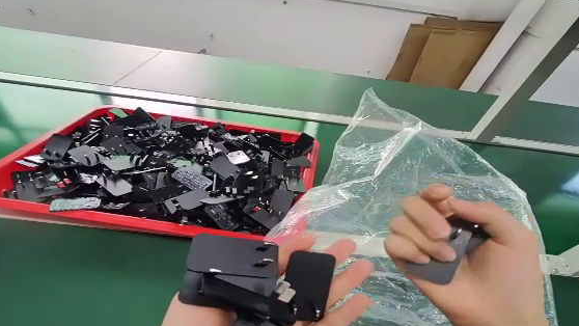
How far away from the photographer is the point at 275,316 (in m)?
0.180

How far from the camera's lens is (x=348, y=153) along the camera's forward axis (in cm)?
52.3

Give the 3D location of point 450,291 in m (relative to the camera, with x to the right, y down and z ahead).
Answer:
(0.099, 0.104, 0.196)

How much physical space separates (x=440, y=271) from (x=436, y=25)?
2.215 meters

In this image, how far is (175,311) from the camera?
0.172m

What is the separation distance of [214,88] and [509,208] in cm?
133.2

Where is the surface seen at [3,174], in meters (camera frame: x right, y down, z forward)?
(-0.391, 0.023, 0.477)

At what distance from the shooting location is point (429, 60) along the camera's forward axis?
200.4 cm

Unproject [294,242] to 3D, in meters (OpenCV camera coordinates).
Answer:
(0.007, 0.136, 0.424)

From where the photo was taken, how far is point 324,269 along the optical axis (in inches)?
7.79

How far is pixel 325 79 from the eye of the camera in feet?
6.229

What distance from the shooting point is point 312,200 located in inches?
18.36

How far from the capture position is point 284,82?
1757mm

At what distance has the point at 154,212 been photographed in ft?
1.421

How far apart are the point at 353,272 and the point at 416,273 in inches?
1.64
